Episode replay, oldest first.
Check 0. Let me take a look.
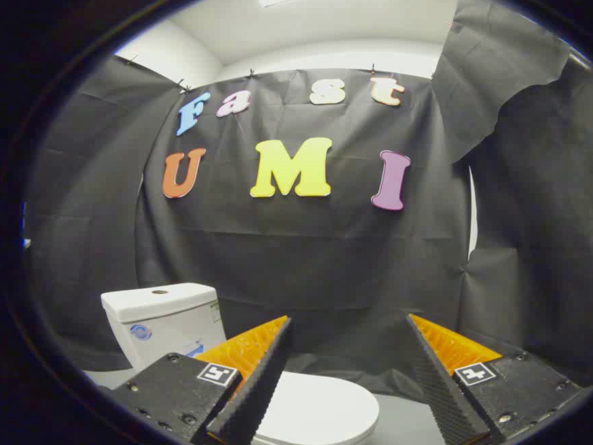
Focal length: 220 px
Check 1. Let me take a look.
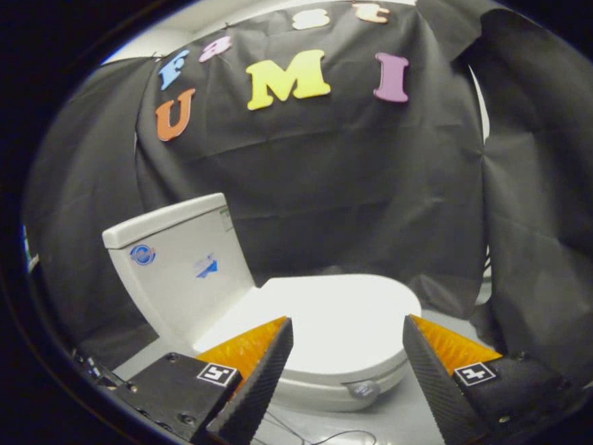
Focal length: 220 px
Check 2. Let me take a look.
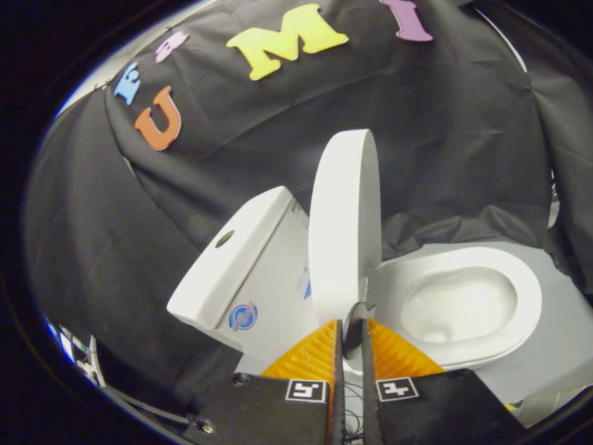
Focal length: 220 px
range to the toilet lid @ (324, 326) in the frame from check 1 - 15 in
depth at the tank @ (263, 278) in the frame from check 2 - 14 in
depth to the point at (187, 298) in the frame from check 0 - 19 in
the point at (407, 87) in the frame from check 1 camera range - 26 in
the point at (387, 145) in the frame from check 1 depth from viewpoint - 32 in
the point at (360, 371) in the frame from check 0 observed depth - 33 in
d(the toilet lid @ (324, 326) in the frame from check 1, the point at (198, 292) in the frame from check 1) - 12 in
